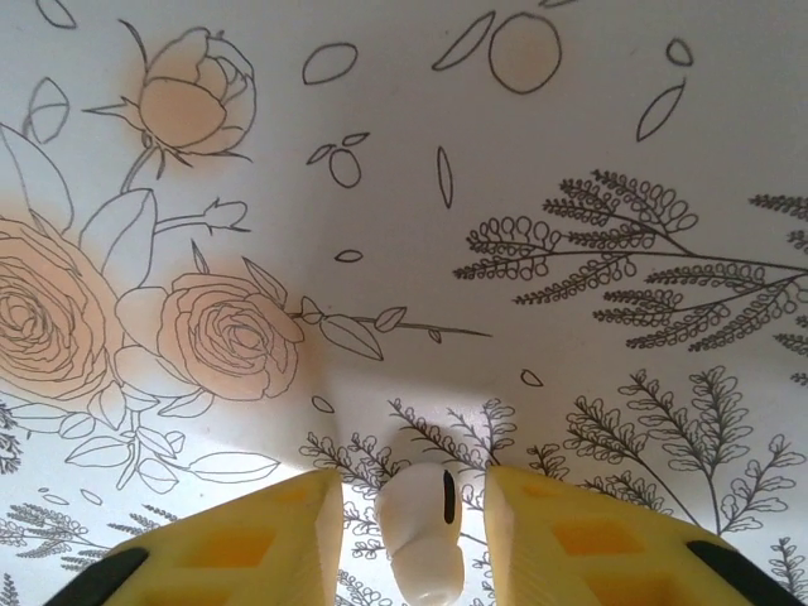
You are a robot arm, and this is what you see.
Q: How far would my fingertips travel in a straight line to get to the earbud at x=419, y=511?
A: 0.7 cm
